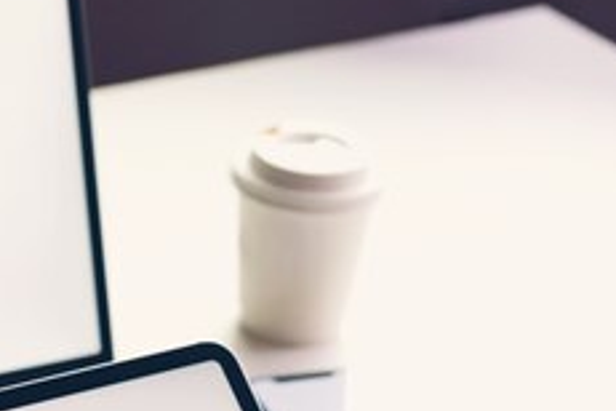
1. I wonder if the point at <126, 385> is further away from the camera than the point at <409, 225>.
no
2. Give me the depth of the disposable coffee cup at <300, 230>. (Unit: feet) Digits only.
5.5
3. Say the depth of the point at <593, 225>. (Unit: feet) Digits only.
6.1
4. depth from camera for the point at <276, 180>
(Unit: feet) Digits only.
5.5
